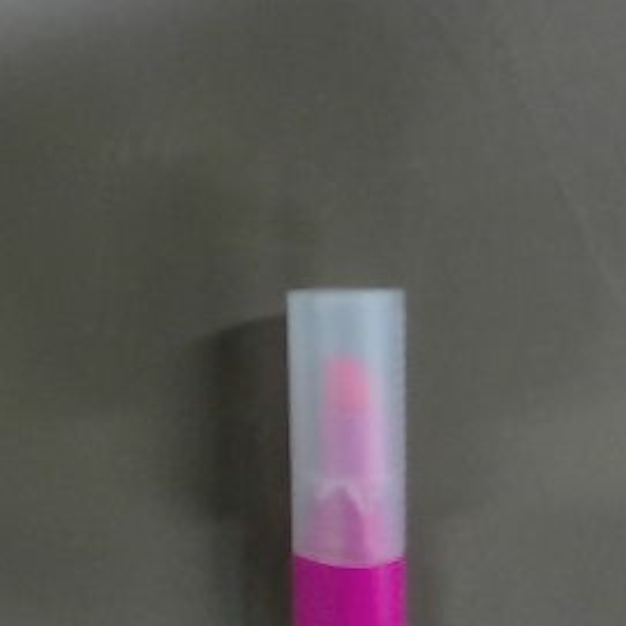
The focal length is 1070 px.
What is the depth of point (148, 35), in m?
0.152
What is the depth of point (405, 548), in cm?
16.3
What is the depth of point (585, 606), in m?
0.164
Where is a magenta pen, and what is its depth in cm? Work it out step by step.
Position in the image: (347, 518)
Endpoints: (294, 605), (405, 604)
Size in the image = sqrt((405 - 294)**2 + (605 - 604)**2) = 111 px
Actual size ~ 1.5 cm
Depth = focal length * actual size / size in the image = 1070 * 1.5 / 111 = 14.5 cm
